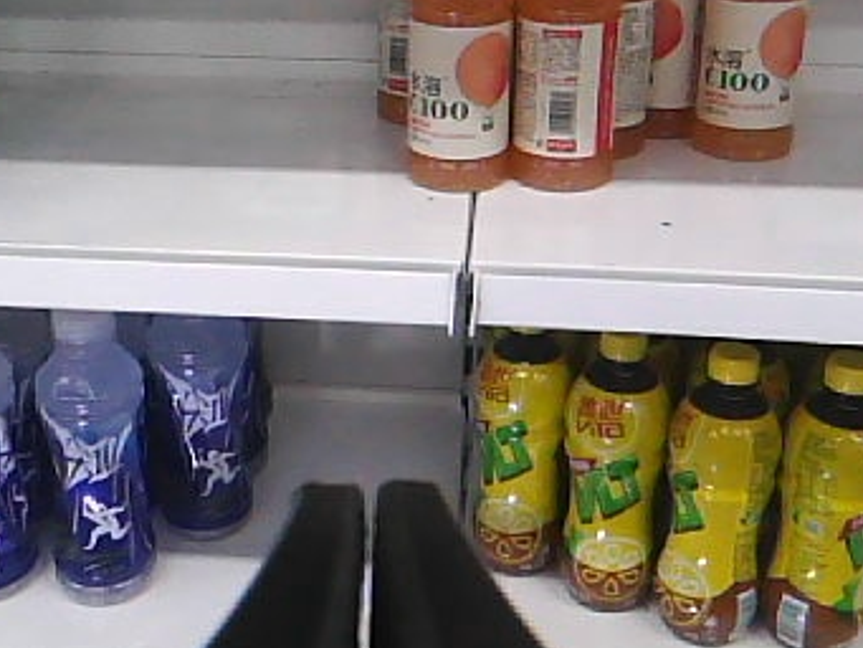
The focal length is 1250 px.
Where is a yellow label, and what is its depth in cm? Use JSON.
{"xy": [722, 459], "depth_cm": 77.2}
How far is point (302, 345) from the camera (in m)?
1.114
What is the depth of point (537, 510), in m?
0.875
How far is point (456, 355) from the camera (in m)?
1.086
